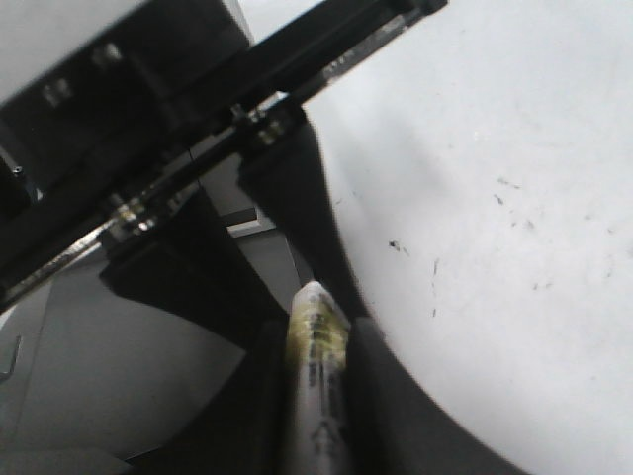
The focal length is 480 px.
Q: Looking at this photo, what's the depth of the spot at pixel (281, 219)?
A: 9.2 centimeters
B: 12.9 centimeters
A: B
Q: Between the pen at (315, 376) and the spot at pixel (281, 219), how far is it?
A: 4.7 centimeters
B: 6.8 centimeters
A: A
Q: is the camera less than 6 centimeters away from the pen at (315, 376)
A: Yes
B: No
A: B
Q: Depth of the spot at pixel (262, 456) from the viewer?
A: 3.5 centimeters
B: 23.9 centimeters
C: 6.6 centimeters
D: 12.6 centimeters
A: C
